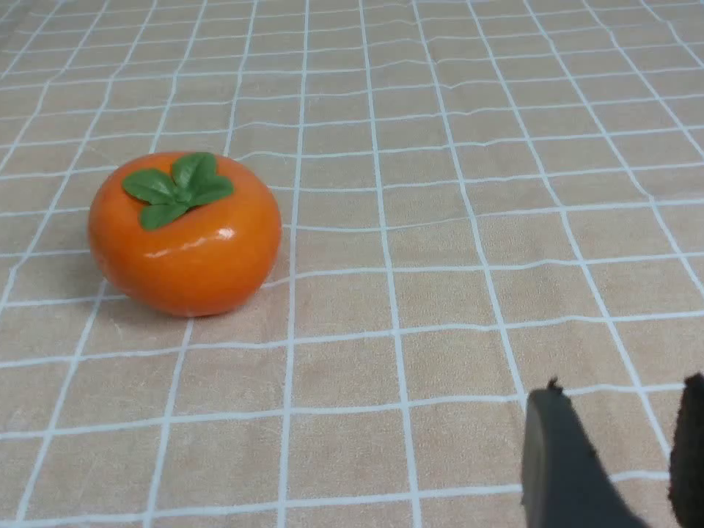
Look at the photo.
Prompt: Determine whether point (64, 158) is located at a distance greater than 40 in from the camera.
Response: Nope.

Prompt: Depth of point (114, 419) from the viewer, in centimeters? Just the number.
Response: 27.8

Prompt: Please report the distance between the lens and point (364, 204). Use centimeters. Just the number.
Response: 38.0

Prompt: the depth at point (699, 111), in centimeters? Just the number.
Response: 43.0

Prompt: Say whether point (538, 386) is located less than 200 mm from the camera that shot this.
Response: Nope.

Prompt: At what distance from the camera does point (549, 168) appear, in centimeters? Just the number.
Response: 39.4

